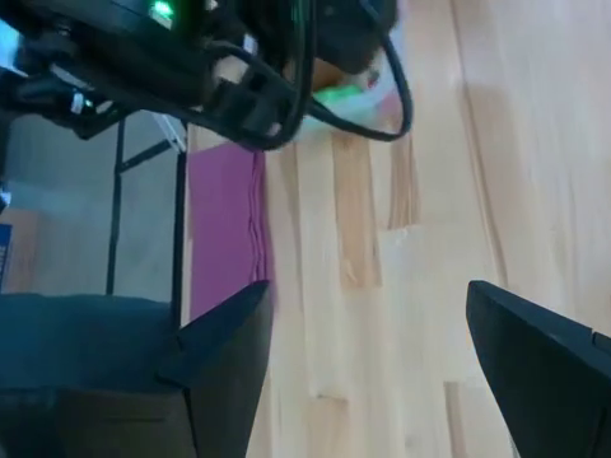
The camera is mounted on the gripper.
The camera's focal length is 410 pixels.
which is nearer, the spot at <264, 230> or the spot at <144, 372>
The spot at <144, 372>.
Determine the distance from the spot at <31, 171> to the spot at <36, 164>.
73 mm.
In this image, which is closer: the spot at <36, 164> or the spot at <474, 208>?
The spot at <474, 208>.
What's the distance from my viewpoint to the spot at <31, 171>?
3117 mm.
